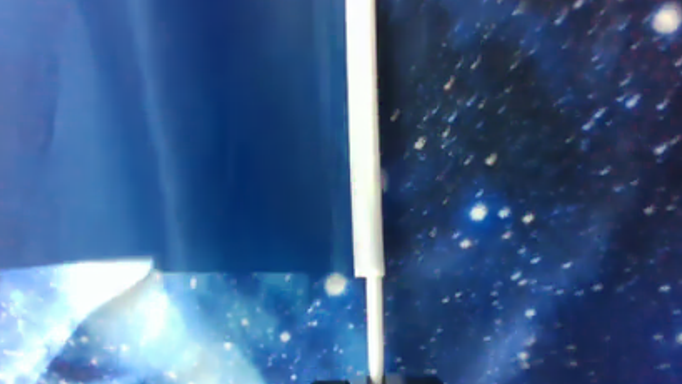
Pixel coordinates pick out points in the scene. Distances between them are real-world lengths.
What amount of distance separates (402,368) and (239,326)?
60 mm

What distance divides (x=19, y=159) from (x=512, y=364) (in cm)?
19.0

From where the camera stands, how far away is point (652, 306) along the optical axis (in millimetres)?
255

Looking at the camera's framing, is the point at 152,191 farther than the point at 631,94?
Yes

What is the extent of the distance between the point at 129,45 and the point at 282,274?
9.7 cm

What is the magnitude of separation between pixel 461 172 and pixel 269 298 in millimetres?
81

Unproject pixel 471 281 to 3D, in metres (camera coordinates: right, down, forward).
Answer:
(0.046, 0.031, 0.262)

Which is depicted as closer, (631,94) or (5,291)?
(631,94)

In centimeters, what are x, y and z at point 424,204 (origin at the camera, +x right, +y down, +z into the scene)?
(2.9, 0.4, 26.3)

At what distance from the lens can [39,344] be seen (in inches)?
11.10

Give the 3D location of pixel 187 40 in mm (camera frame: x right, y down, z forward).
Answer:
(-54, -53, 268)

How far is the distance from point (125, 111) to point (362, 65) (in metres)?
0.086

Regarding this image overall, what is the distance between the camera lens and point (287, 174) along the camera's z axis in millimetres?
266

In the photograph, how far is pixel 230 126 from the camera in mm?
268

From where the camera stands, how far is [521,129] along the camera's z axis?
257 mm

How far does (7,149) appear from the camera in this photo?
0.279 meters

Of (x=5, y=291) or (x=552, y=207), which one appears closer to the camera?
(x=552, y=207)

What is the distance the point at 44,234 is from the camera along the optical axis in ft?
0.915

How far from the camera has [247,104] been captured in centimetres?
26.6

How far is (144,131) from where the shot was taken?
272 millimetres

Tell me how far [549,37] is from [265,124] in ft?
0.337
